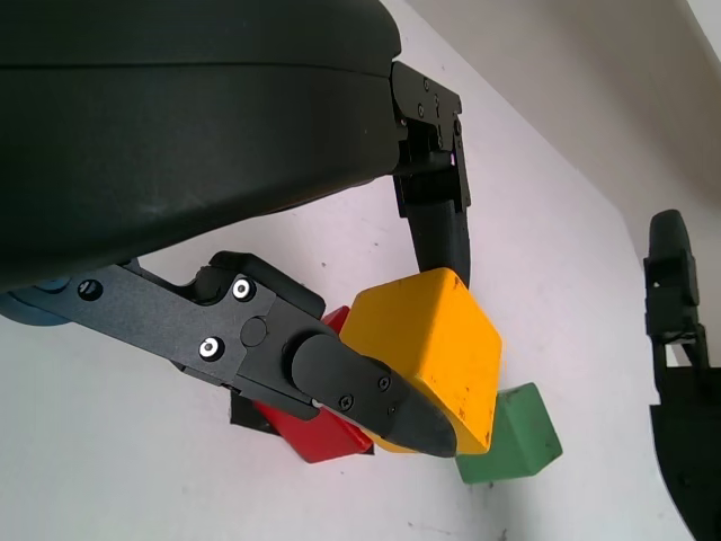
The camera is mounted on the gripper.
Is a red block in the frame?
Yes

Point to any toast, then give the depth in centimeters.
Not in frame

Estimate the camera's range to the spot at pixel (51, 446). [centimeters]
14.6

